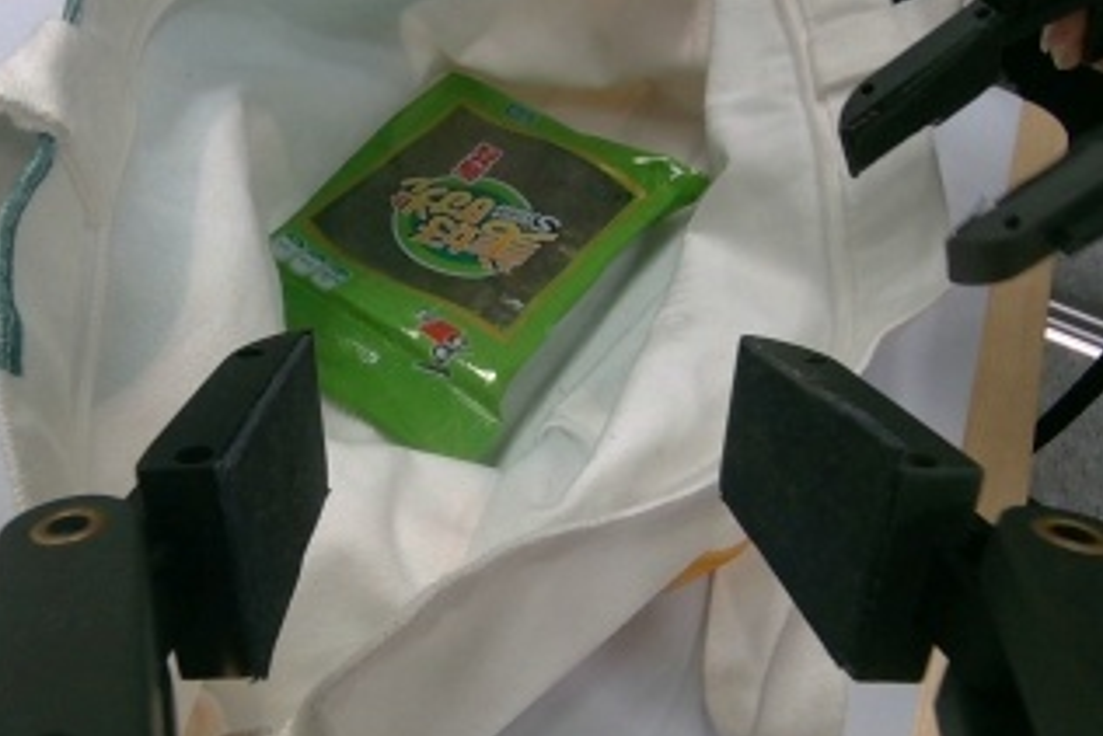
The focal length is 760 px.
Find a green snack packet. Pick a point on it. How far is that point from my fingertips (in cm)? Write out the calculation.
Where the fingertips would meet: pixel (508, 375), depth ≈ 10.8 cm
Green snack packet: pixel (445, 252), depth ≈ 25.4 cm
Ahead = object depth − fingertip depth = 25.4 − 10.8 = 14.6 cm
Right of the fingertips ≈ -1.5 cm
Down from the fingertips ≈ -4.7 cm
Distance = √(ahead² + right² + down²) = √(14.6² + (-1.5)² + (-4.7)²) = 15.4 cm
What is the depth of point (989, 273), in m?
0.173
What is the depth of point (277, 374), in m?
0.094
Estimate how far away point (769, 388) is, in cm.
10.0
